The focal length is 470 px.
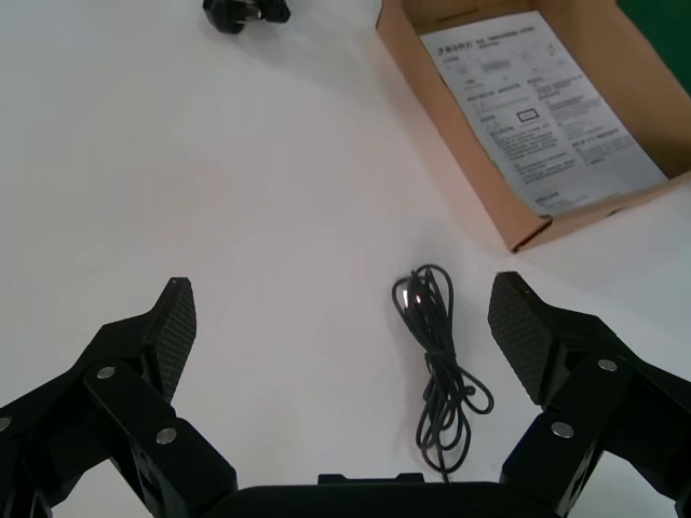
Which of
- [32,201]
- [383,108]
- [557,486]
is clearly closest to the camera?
[557,486]

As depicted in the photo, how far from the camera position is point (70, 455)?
0.299 feet

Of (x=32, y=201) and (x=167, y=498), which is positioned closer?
(x=167, y=498)

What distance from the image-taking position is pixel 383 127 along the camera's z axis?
389 millimetres

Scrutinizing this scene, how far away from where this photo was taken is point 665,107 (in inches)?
16.31

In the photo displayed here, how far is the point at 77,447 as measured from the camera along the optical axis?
0.092 meters

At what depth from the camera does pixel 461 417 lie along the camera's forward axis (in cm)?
30.2

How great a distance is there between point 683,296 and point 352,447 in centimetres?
29.2

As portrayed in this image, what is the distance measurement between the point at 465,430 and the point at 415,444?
3.5 centimetres

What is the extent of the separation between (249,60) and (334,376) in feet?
0.871

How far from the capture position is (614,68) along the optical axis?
1.434 ft

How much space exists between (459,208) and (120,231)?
24.9cm

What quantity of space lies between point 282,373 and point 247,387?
0.91 inches

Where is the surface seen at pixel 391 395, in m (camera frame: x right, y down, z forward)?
(0.029, 0.087, 0.303)

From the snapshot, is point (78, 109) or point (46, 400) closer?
point (46, 400)

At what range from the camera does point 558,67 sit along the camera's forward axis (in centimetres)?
45.9

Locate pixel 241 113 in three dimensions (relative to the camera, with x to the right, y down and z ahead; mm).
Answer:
(-82, -114, 365)

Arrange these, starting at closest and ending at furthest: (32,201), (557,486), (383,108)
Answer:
(557,486), (32,201), (383,108)

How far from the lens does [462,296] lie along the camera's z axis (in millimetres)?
343

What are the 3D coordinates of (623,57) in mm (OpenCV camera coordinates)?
(242, -176, 429)

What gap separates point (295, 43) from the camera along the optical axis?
405 mm

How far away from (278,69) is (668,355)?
0.374 m
